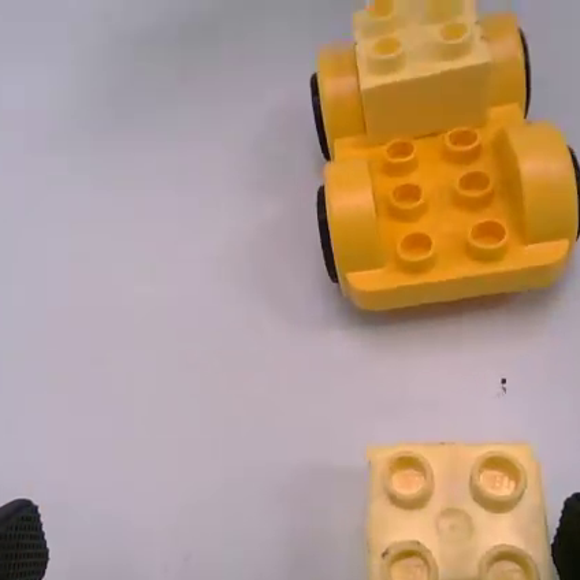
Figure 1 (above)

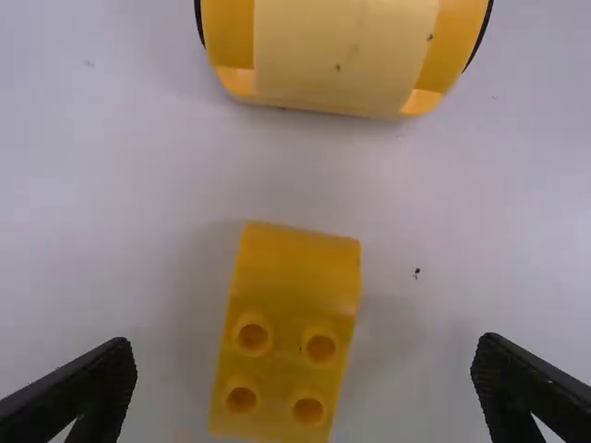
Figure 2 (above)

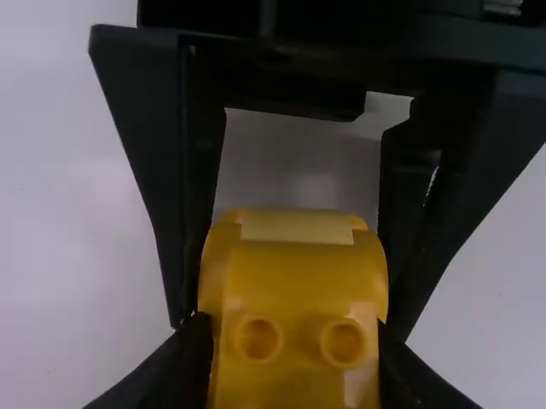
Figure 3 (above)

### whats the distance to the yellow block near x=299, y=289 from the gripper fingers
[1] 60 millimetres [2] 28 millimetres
[2]

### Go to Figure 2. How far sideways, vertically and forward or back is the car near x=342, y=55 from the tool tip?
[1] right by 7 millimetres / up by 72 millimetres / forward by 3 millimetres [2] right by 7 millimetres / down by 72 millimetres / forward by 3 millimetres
[1]

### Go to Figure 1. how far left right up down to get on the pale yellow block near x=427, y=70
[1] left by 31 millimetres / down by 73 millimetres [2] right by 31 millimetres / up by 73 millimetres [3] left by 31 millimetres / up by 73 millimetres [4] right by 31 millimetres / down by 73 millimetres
[2]

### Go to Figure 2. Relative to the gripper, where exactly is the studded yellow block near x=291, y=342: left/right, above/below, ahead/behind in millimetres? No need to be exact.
left by 3 millimetres / up by 10 millimetres / back by 6 millimetres

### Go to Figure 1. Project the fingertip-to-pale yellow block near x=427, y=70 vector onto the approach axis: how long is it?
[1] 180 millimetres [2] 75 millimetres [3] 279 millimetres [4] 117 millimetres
[2]

